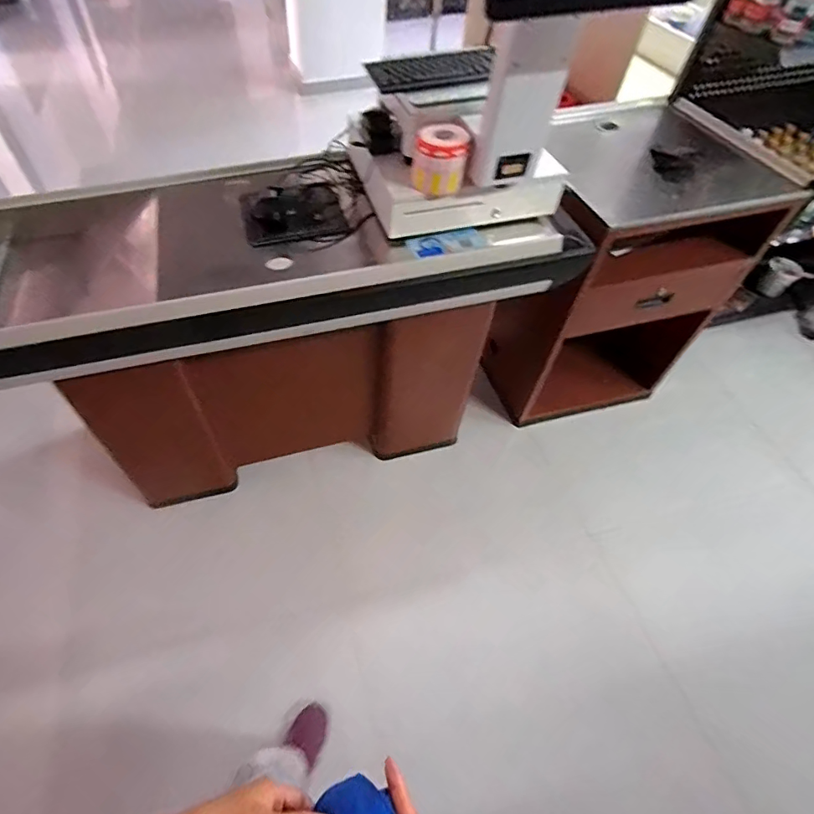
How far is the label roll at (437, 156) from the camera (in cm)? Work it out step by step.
Edge pixels: (441, 123), (441, 197)
Physical size ~ 15.8 cm
Size in the image = 197 - 123 = 74 px
Focal length ~ 480 px
Depth = focal length * physical size / size in the image = 480 * 15.8 / 74 = 102.5 cm
